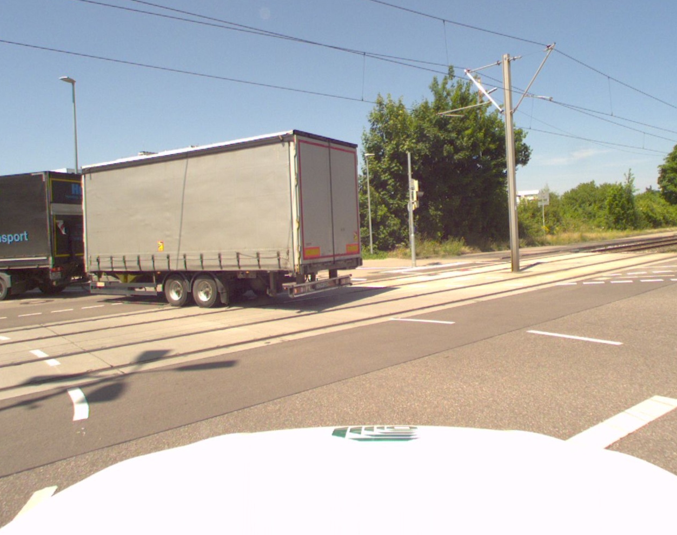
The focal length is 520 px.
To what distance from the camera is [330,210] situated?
11.2m

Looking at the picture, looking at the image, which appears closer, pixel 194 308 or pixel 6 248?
pixel 194 308

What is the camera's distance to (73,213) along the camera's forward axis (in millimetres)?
15960

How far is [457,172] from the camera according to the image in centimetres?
3134

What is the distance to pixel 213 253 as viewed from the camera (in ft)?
39.8

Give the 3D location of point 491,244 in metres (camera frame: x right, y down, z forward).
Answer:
(9.82, -1.49, 32.94)

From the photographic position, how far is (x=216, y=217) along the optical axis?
12040 millimetres

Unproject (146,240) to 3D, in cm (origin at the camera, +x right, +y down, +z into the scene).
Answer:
(-475, -69, 1338)

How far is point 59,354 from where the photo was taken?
836 cm

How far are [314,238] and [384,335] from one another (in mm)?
3335

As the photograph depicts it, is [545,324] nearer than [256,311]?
Yes

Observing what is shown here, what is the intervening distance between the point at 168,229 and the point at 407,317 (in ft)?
21.5

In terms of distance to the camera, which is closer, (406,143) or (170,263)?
(170,263)

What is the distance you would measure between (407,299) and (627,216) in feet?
140

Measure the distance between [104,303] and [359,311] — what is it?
7492 millimetres

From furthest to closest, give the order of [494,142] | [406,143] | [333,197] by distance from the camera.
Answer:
[494,142] → [406,143] → [333,197]

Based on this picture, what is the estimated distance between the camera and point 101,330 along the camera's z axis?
1022 centimetres

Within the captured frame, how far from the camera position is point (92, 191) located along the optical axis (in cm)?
1454

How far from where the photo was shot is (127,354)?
801 cm

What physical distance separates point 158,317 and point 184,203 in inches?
110

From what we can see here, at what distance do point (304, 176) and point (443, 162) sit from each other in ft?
63.9

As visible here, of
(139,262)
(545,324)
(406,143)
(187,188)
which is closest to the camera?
(545,324)

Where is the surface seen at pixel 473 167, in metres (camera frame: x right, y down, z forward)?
(8.39, -6.13, 31.55)
